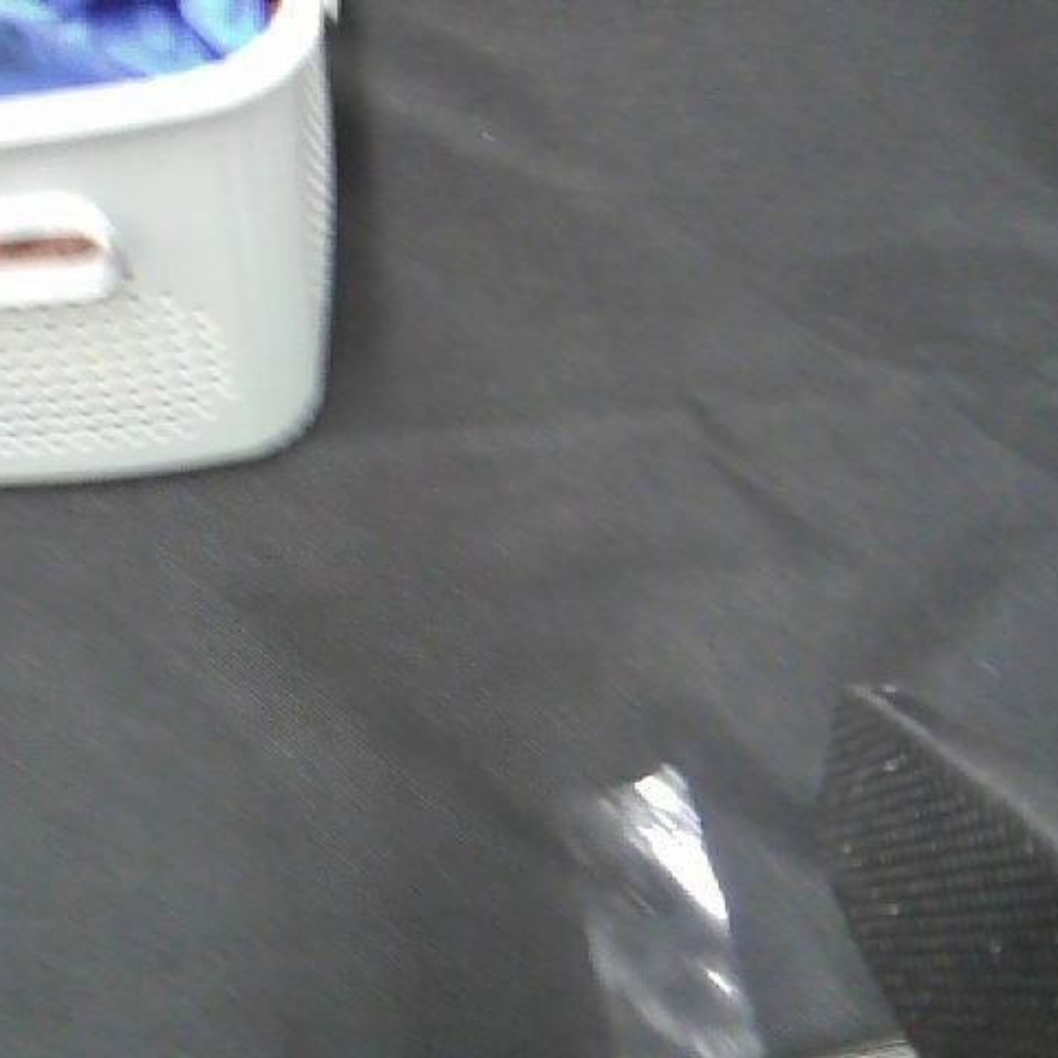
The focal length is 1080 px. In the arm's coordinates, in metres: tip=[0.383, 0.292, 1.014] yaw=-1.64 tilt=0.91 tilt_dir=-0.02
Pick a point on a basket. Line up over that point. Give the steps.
Basket: at (131, 318)
Going straight down, the gripper lands at: (427, 1019)
Offset right in the image ≈ -0.097 m
Offset up in the image ≈ 0.204 m
Image right, in the arm's axes = (cos(yaw), sin(yaw)) = (cos(-1.64), sin(-1.64)) = (-0.069, -0.998)
Image up, in the arm's axes = (-sin(yaw), cos(yaw)) = (0.998, -0.069)
Move = offset right * image right + offset up * image up = -0.097 * (-0.069, -0.998) + 0.204 * (0.998, -0.069) = (0.210, 0.083) m
Target = tip + move = (0.383, 0.292) + (0.210, 0.083) = (0.593, 0.375) m
Distance to move = sqrt(0.210^2 + 0.083^2) = 0.226 m
Lined up before the move (within 0.02 m)? 0.226 >= 0.02, so no
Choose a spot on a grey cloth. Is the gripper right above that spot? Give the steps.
Grey cloth: at (715, 424)
Going straight down, the gripper lands at: (427, 1019)
Offset right in the image ≈ 0.127 m
Offset up in the image ≈ 0.230 m
Image right, in the arm's axes = (cos(yaw), sin(yaw)) = (cos(-1.64), sin(-1.64)) = (-0.069, -0.998)
Image up, in the arm's axes = (-sin(yaw), cos(yaw)) = (0.998, -0.069)
Move = offset right * image right + offset up * image up = 0.127 * (-0.069, -0.998) + 0.230 * (0.998, -0.069) = (0.221, -0.143) m
Target = tip + move = (0.383, 0.292) + (0.221, -0.143) = (0.604, 0.149) m
Distance to move = sqrt(0.221^2 + (-0.143)^2) = 0.263 m
Lined up (within 0.02 m)? 0.263 >= 0.02, so no
